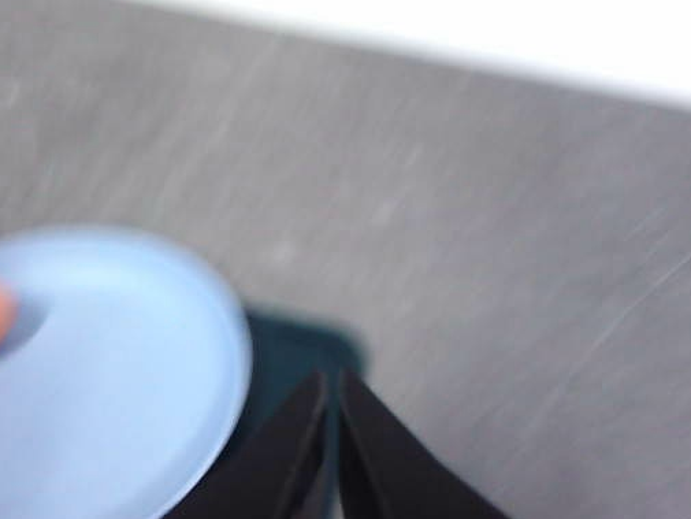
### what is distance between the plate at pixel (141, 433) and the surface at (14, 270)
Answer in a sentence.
I'd say 13.2 cm.

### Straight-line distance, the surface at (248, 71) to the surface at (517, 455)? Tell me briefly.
Looks like 43.7 cm.

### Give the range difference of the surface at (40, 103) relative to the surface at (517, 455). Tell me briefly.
By about 18.0 cm.

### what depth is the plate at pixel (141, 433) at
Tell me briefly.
Close to 31.9 cm.

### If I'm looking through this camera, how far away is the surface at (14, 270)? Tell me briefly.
Depth: 36.5 cm.

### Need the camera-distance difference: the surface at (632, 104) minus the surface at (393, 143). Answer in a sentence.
The gap is 10.2 cm.

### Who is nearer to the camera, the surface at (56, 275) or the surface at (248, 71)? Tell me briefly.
The surface at (56, 275), I think.

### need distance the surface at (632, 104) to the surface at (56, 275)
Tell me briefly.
Around 58.1 cm, point to point.

